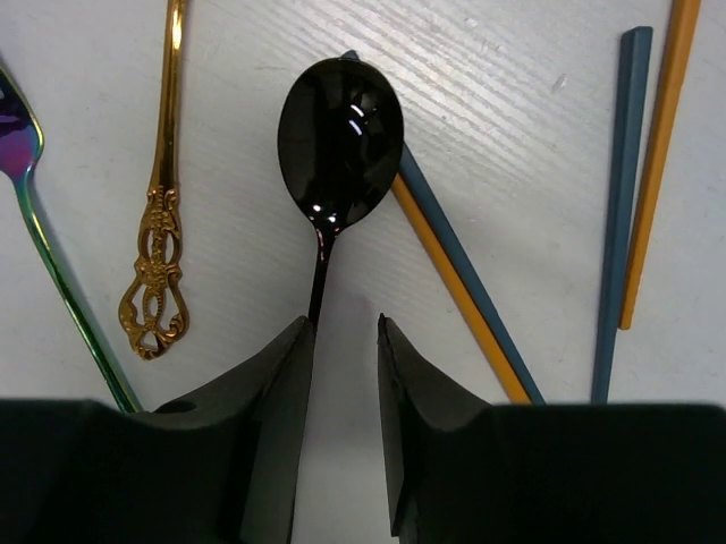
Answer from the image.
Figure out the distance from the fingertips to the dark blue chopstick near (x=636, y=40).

From the fingertips, the distance to the dark blue chopstick near (x=636, y=40) comes to 12.9 centimeters.

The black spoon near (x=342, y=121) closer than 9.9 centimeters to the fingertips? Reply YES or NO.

YES

